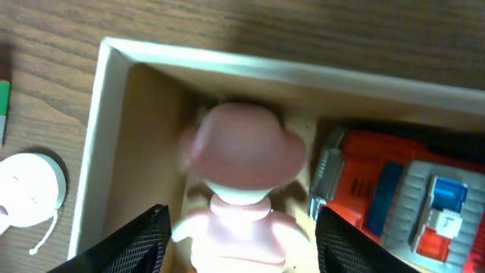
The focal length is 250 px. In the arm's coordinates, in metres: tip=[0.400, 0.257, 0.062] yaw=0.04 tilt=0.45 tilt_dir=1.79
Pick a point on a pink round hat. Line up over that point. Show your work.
Pink round hat: at (242, 152)
Going straight down, the gripper lands at: (244, 206)
Error right in the picture: about 0.000 m
Error up in the picture: about 0.028 m
Picture right, in the arm's axes = (cos(yaw), sin(yaw)) = (cos(0.04), sin(0.04)) = (0.999, 0.040)
Picture up, in the arm's axes = (-sin(yaw), cos(yaw)) = (-0.040, 0.999)
Move = error right * picture right + error up * picture up = 0.000 * (0.999, 0.040) + 0.028 * (-0.040, 0.999) = (-0.001, 0.028) m
New position = tip + move = (0.400, 0.257) + (-0.001, 0.028) = (0.399, 0.285) m
Length of the move = sqrt((-0.001)^2 + 0.028^2) = 0.028 m
Lined up before the move (within 0.02 m)? 0.028 >= 0.02, so no
